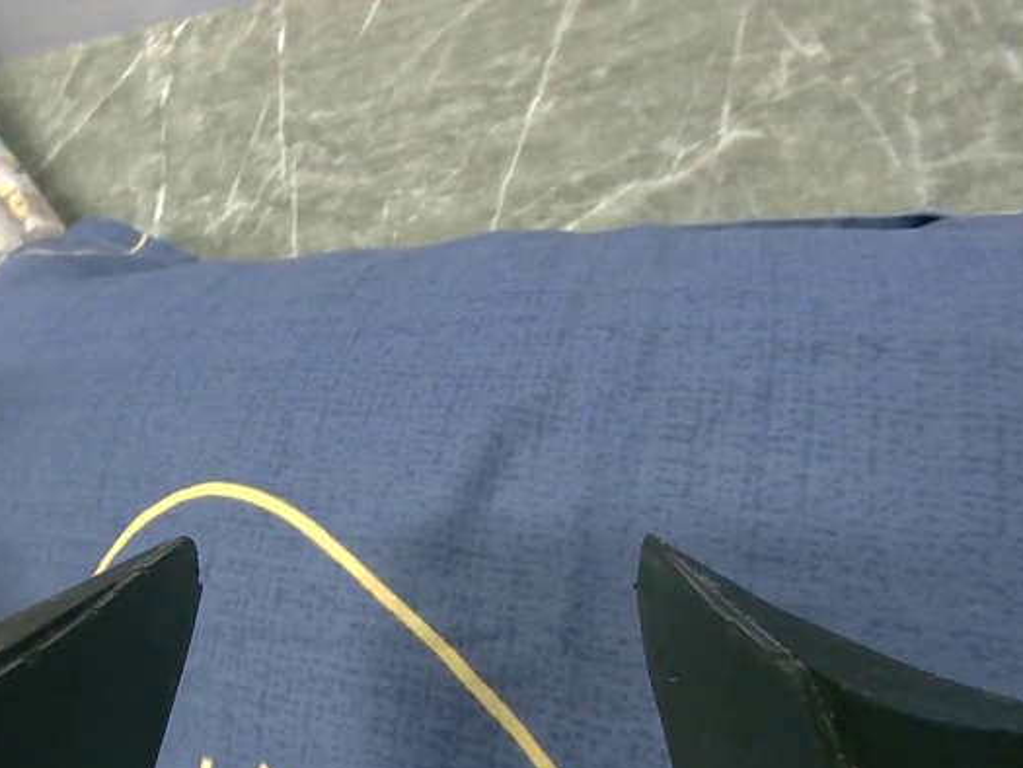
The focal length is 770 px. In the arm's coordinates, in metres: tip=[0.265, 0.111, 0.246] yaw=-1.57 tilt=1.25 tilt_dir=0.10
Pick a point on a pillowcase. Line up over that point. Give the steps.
Pillowcase: at (417, 453)
Where the gripper would land: (469, 595)
Error right in the picture: about -0.014 m
Error up in the picture: about 0.038 m
Picture right, in the arm's axes = (cos(yaw), sin(yaw)) = (cos(-1.57), sin(-1.57)) = (0.001, -1.000)
Picture up, in the arm's axes = (-sin(yaw), cos(yaw)) = (1.000, 0.001)
Move = error right * picture right + error up * picture up = -0.014 * (0.001, -1.000) + 0.038 * (1.000, 0.001) = (0.038, 0.014) m
Goal = tip + move = (0.265, 0.111) + (0.038, 0.014) = (0.303, 0.125) m
Length of the move = sqrt(0.038^2 + 0.014^2) = 0.040 m
Lined up before moving (within 0.02 m)? 0.040 >= 0.02, so no
